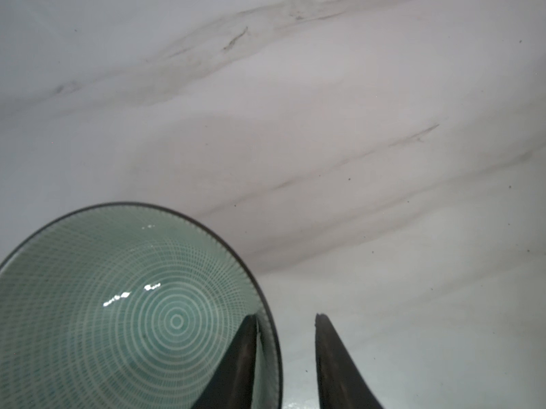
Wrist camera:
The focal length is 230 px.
How far from the camera would you say the pale green bowl located at (121, 311) is in millimeters? Answer: About 127 mm.
Say the depth of the spot at (258, 169). Use millimeters. Answer: About 143 mm.
am i right that the spot at (529, 390) is further from camera than the spot at (54, 32)
(yes/no) Answer: No.
Less than 100 mm between the lens and the spot at (398, 198)? (yes/no) Answer: No.
please estimate depth for the spot at (327, 193)
Use millimeters. Answer: About 138 mm.
